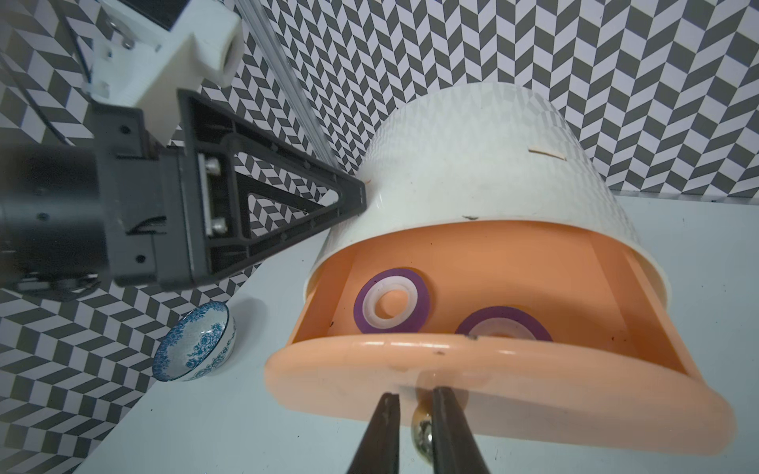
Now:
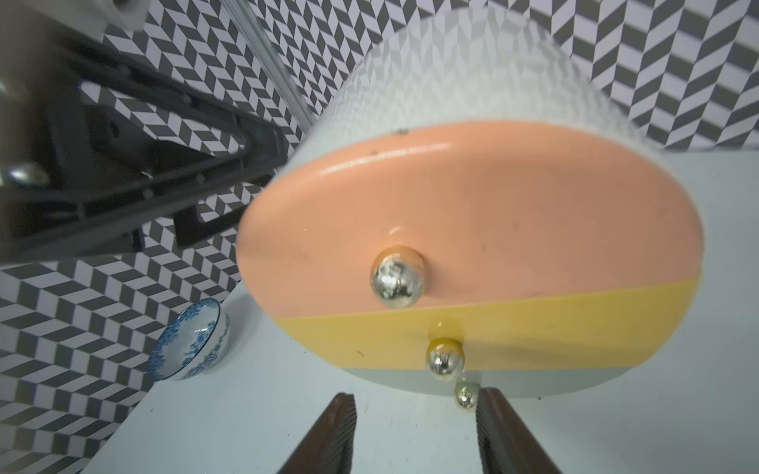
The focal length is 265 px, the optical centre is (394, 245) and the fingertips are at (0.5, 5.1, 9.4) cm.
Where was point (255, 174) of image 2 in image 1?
[345, 218]
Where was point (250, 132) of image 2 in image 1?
[345, 188]
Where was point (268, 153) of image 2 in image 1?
[355, 203]
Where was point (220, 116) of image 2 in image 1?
[323, 175]
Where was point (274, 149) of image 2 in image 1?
[358, 200]
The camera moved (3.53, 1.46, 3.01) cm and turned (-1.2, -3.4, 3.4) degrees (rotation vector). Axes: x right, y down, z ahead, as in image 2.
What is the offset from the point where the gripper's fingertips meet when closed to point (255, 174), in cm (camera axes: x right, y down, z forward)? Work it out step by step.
In image 1: (345, 218)
Lens distortion: small
Without the rotation = (345, 218) rotated by (1.2, 3.4, -3.4) degrees = (359, 215)
Disparity in x = 359 - 255 = 104 px
Pixels from centre = 359 - 394 = -35 px
Depth = (focal length × move right - pixels from centre × move ahead) / disparity = (265 × 3.53 - (-35) × 3.01) / 104 = (935.45 - (-105.35)) / 104 = 1040.8 / 104 = 10.0 cm
Right of the camera ≈ -5.3 cm
Down from the camera ≈ -2.5 cm
From the fingertips = (right, down, depth) - fingertips = (-5.3, -2.5, 10.0) - (0.5, 5.1, 9.4) = (-5.8, -7.6, 0.6) cm
Between the fingers? no
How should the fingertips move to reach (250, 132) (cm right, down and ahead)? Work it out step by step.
In image 1: (345, 188)
Lens distortion: small
Without the rotation = (345, 188) rotated by (1.2, 3.4, -3.4) degrees = (357, 185)
Disparity in x = 357 - 250 = 107 px
Pixels from centre = 357 - 394 = -37 px
Depth = (focal length × move right - pixels from centre × move ahead) / disparity = (265 × 3.53 - (-37) × 3.01) / 107 = (935.45 - (-111.37)) / 107 = 1046.82 / 107 = 9.8 cm
Right of the camera ≈ -5.4 cm
Down from the camera ≈ -3.9 cm
From the fingertips = (right, down, depth) - fingertips = (-5.4, -3.9, 9.8) - (0.5, 5.1, 9.4) = (-5.9, -9.0, 0.4) cm
Between the fingers? no
